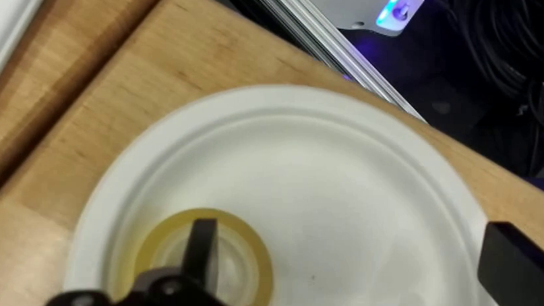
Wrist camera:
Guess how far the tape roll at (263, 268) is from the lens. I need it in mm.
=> 173mm
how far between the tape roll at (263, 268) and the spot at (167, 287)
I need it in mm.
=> 68mm
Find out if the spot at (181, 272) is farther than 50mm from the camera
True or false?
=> true
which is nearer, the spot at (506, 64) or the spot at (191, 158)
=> the spot at (191, 158)
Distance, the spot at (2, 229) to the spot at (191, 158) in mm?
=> 72mm
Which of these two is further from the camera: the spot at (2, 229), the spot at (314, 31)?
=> the spot at (314, 31)
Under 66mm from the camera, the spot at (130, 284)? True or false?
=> false
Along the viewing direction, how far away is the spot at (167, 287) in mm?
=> 109mm
